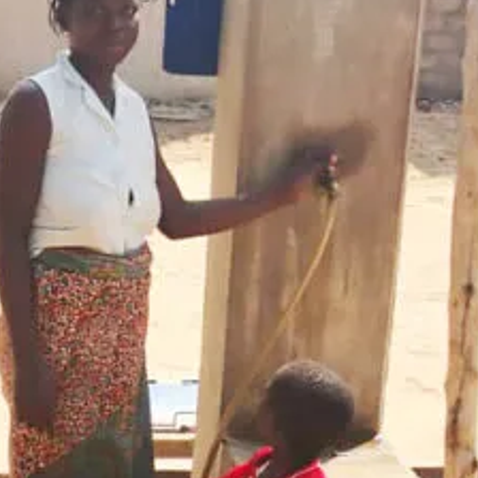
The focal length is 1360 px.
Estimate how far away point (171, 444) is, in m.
5.074
